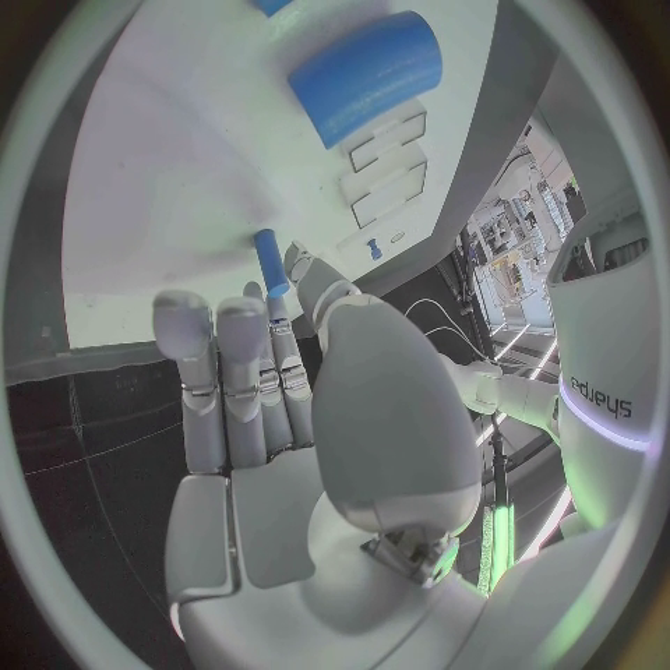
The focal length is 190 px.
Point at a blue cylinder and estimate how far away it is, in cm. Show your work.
Location: (265, 243)
Endpoints: (261, 230), (280, 294)
Size in the image = sqrt((280 - 261)^2 + (294 - 230)^2) = 67 px
Actual size ≈ 4.4 cm
Distance from the camera = focal length * actual size / size in the image = 190 * 4.4 / 67 = 12.5 cm
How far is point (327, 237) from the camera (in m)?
0.191
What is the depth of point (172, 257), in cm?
10.3
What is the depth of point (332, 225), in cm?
17.5
